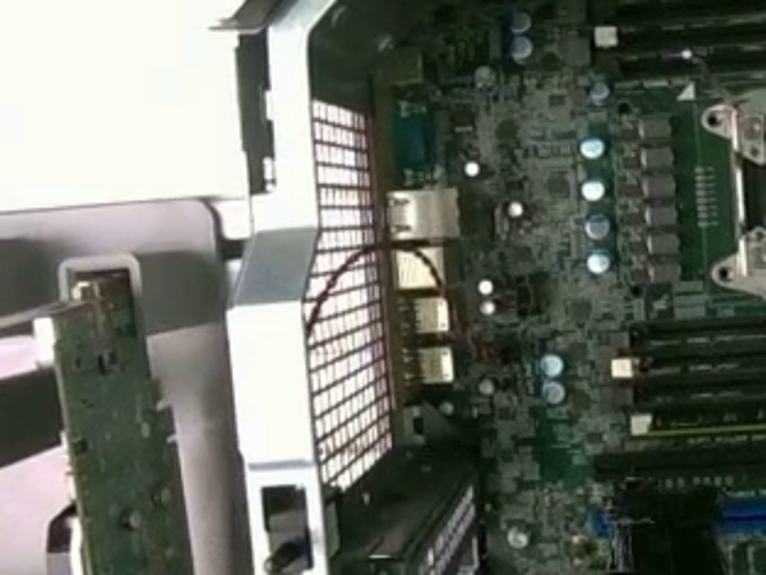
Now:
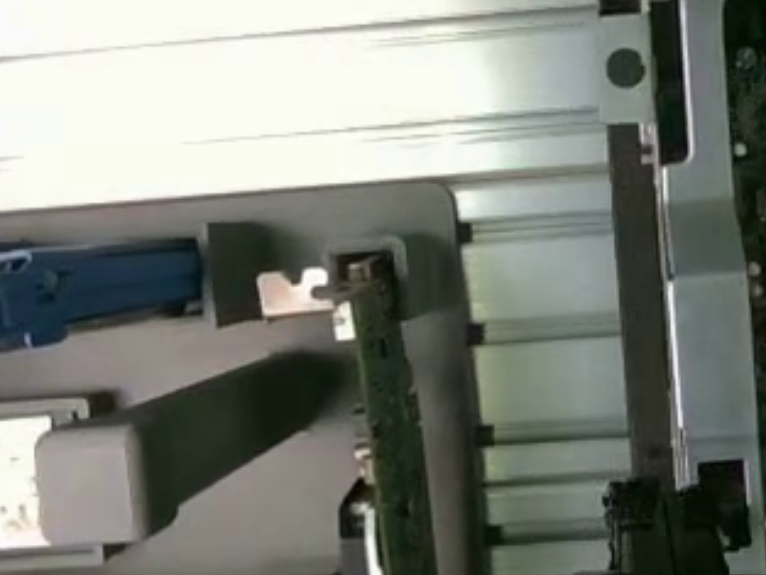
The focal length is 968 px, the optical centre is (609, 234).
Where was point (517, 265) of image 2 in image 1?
hidden
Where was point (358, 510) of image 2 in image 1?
[70, 524]
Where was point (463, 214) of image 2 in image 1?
[226, 230]
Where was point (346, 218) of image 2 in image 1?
[111, 235]
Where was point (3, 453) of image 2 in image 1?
out of view
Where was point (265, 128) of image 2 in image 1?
[34, 145]
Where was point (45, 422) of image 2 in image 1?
out of view
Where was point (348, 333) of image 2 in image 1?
[50, 352]
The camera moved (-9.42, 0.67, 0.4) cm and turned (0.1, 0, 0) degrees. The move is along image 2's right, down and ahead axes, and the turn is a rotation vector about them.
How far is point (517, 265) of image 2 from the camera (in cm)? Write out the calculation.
Match in image 1: hidden, so can't triangulate
Estimated depth ~ 37.4 cm
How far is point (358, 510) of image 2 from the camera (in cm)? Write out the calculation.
Match in image 1: (70, 524)
Lens distortion: small
Without the rotation = (70, 524) rotated by (-0.1, 0, 0) degrees = (70, 526)
Parallax in x = 70 - 358 = -288 px
Pixels from centre = 70 - 609 = -539 px
Depth = (focal length * move right - pixels from centre * move ahead) / parallax = (968 * (-9.42) - (-539) * 0.4) / (-288) = (-9118.56 - (-215.6)) / (-288) = -8902.96 / (-288) = 30.9 cm
